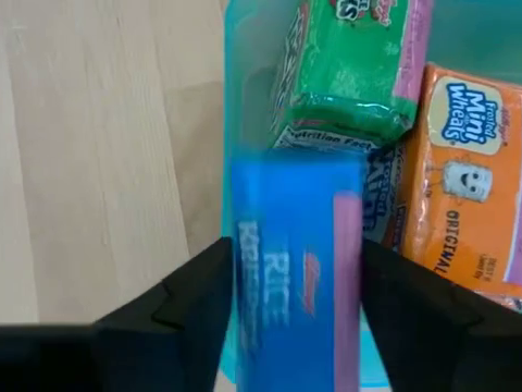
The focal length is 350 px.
how far sideways is the orange box at pixel (473, 179) from the tool tip
I need it in cm. No need to be exact.
=> right by 5 centimeters
So how far away from us is the orange box at pixel (473, 179) in this picture? I need it in cm. No need to be exact.
=> roughly 10 centimeters
